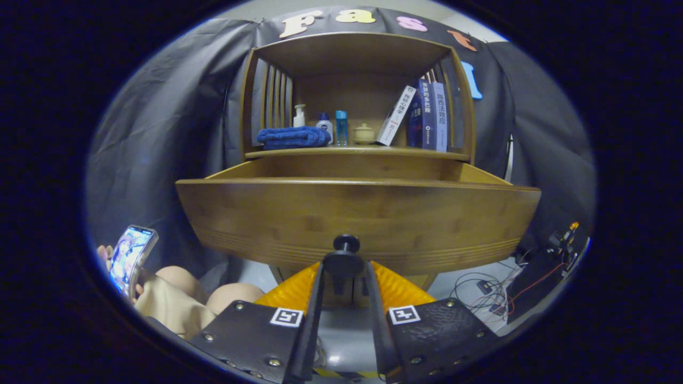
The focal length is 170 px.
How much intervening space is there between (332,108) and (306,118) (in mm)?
118

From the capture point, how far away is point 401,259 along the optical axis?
0.554 ft

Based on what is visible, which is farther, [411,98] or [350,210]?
[411,98]

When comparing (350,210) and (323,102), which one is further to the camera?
(323,102)

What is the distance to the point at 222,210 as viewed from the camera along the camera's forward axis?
170 mm

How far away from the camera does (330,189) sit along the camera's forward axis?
0.476 ft

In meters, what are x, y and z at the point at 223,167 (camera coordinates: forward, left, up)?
(0.662, 0.581, 0.172)

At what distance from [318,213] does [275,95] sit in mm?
564

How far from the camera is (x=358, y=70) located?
1.661ft

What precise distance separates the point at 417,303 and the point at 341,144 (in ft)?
1.954

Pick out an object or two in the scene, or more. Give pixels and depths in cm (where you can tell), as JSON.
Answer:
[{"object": "wooden cabinet", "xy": [355, 96], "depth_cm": 58.3}, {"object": "small lidded pot", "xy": [364, 133], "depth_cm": 54.1}, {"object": "folded blue towel", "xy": [292, 137], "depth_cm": 38.8}, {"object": "dark round knob", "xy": [344, 259]}, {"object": "phone", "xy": [130, 258]}, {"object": "white pump bottle", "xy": [299, 116], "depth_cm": 56.1}]

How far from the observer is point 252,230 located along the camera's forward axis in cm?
17.4

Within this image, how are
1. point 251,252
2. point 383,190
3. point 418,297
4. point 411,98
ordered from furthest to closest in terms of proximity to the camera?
1. point 411,98
2. point 251,252
3. point 383,190
4. point 418,297

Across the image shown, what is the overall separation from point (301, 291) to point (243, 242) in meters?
0.133

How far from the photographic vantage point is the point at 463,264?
6.66 inches

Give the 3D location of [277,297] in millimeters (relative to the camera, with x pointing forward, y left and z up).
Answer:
(86, 43, -71)

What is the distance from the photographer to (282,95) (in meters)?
0.497

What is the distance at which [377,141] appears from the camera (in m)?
0.546
